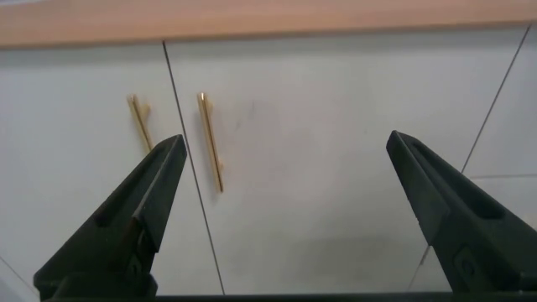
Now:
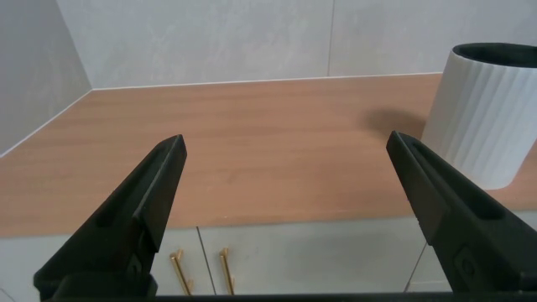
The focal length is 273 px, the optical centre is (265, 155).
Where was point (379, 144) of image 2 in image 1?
out of view
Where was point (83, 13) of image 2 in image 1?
out of view
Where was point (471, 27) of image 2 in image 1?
out of view
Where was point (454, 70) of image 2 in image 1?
out of view
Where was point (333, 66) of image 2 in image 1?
out of view
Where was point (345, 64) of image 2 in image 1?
out of view
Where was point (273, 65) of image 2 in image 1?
out of view
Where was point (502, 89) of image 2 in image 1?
out of view
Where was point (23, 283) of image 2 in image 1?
out of view
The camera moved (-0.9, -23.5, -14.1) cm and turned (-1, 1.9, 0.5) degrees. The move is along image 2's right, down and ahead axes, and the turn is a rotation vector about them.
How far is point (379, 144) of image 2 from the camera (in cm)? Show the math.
Same point in image 1: out of view, so can't triangulate
Estimated depth ≈ 54.8 cm
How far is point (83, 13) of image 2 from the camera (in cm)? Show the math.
Same point in image 1: out of view, so can't triangulate
Estimated depth ≈ 75.0 cm
